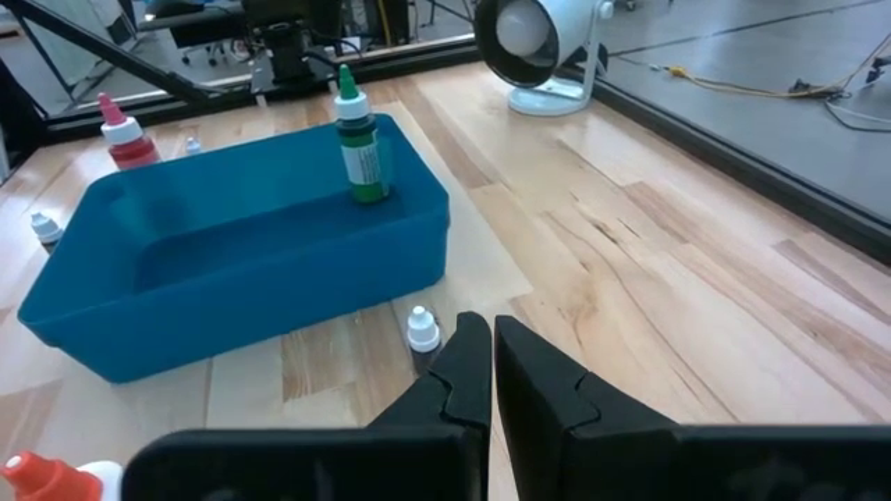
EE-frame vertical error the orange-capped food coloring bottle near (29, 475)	down 4 cm
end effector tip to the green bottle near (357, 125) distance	31 cm
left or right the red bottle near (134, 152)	left
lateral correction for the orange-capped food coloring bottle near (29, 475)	left
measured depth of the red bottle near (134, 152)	39 cm
